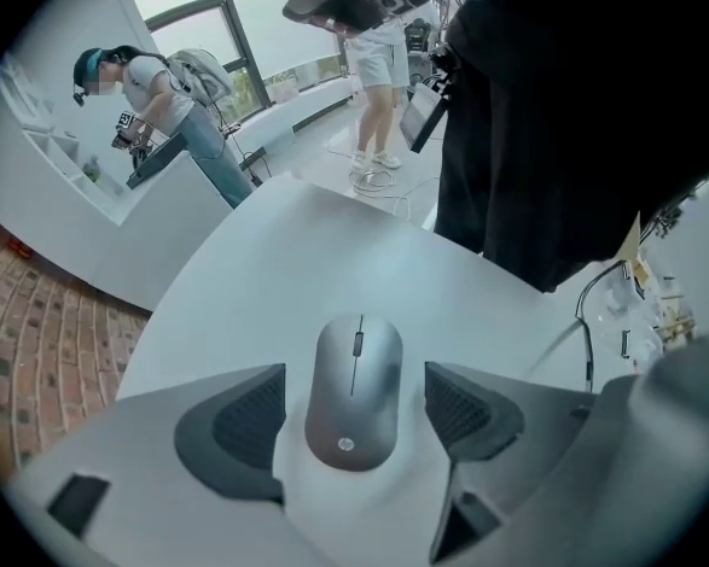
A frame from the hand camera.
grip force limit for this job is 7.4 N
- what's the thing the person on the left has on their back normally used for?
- carrying belongings
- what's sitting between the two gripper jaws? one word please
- mouse
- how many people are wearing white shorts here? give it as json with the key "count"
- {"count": 1}
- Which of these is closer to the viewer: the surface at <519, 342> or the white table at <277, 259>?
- The surface at <519, 342>
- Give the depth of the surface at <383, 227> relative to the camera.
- 177 millimeters
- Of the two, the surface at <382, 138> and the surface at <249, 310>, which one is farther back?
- The surface at <382, 138>
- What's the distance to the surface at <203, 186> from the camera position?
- 556 millimeters
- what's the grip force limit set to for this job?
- the grip force limit is 7.4 N.
